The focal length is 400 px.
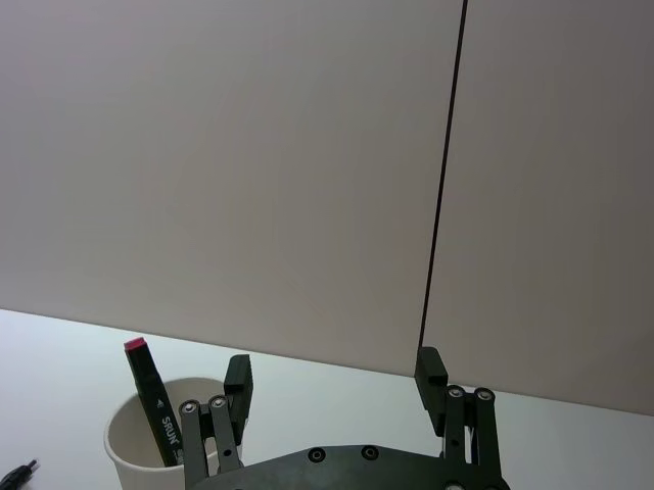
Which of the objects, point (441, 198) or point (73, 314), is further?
point (73, 314)

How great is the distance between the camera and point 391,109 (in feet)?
1.363

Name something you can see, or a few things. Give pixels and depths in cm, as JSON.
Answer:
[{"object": "cup", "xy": [152, 449], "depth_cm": 30.0}]

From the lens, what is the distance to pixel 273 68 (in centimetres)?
42.5

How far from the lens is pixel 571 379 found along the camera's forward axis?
466mm

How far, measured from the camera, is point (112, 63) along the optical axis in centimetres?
45.6

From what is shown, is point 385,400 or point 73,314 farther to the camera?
point 73,314

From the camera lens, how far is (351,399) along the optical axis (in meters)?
0.467

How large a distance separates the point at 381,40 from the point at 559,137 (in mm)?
198

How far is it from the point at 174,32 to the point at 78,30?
0.387 ft

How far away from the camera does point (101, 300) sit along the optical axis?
1.862ft

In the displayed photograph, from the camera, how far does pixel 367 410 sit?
1.483 feet

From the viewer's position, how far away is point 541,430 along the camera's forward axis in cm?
43.6

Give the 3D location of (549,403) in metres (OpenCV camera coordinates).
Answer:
(0.264, 0.187, 0.469)

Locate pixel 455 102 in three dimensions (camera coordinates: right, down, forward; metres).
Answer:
(0.130, -0.143, 0.400)

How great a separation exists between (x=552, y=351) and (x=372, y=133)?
1.060 feet

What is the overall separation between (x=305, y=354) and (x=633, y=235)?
393mm

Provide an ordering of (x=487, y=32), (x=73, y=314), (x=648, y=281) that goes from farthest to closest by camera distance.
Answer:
(x=73, y=314) > (x=648, y=281) > (x=487, y=32)
